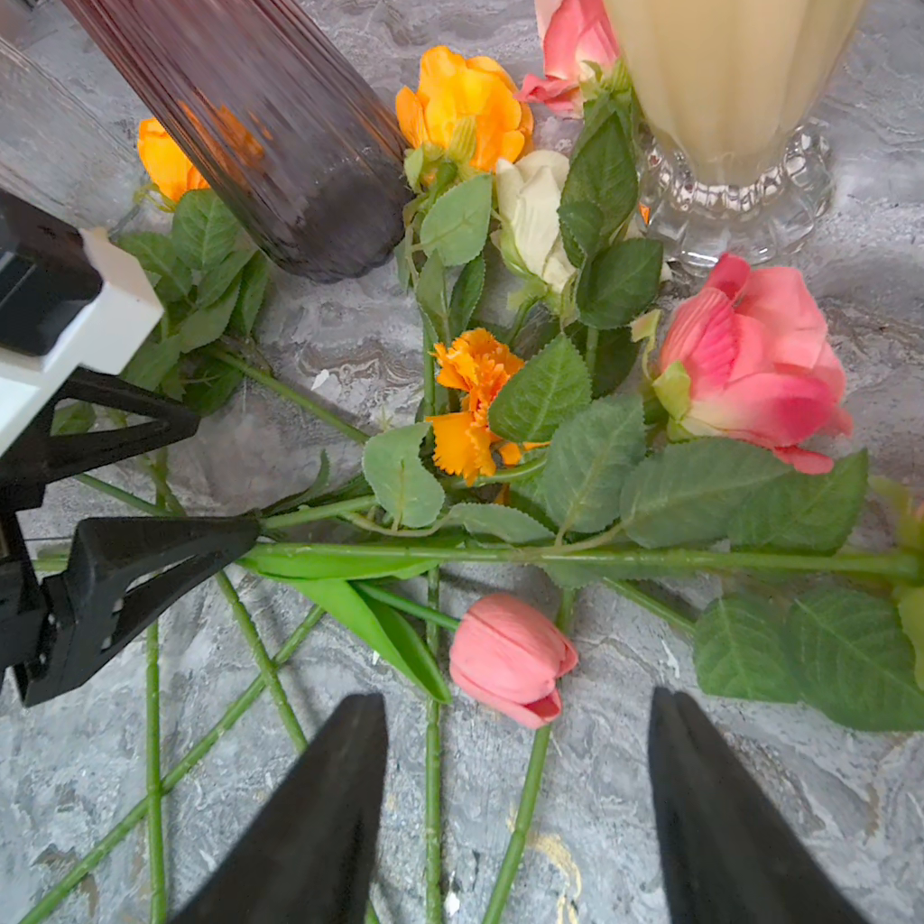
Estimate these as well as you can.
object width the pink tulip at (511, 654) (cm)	4.1
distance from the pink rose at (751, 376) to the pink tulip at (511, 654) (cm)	12.5
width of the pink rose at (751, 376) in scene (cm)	5.7
